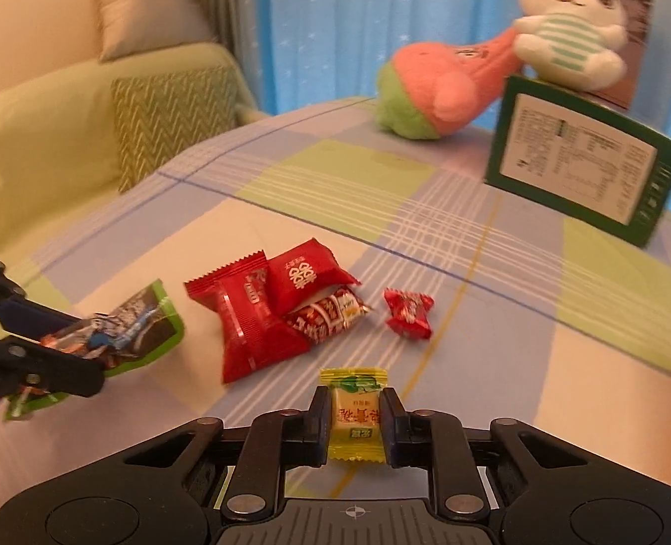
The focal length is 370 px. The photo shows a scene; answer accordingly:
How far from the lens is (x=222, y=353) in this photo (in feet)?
0.649

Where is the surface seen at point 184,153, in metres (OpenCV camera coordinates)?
(-0.187, -0.150, 0.419)

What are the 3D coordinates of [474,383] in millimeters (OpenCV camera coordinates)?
(74, 59, 184)

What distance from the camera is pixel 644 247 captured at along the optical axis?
29.7 centimetres

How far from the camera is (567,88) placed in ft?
0.990

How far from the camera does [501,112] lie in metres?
0.325

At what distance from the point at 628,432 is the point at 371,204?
0.266 m

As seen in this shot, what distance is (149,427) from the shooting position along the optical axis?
16.0cm

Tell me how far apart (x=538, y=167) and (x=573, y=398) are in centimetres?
24.9

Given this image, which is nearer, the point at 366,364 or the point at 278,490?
the point at 278,490

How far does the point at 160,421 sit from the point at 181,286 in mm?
101

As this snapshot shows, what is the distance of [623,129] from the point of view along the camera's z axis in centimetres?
25.9

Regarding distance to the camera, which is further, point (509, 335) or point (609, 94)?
point (609, 94)

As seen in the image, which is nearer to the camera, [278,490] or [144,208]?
[278,490]

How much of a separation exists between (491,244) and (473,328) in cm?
9.7

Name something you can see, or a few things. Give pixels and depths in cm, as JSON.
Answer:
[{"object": "green box", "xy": [585, 177], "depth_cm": 30.6}, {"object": "small red candy", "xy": [408, 314], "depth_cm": 20.0}, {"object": "yellow candy", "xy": [356, 411], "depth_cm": 13.0}, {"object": "pink-and-green plush", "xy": [431, 97], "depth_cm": 39.9}, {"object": "red-and-white candy", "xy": [329, 317], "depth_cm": 20.3}, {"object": "white plush", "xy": [570, 33], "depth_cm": 26.2}]

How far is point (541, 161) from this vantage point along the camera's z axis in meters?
0.325

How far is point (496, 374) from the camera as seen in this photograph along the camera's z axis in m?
0.188
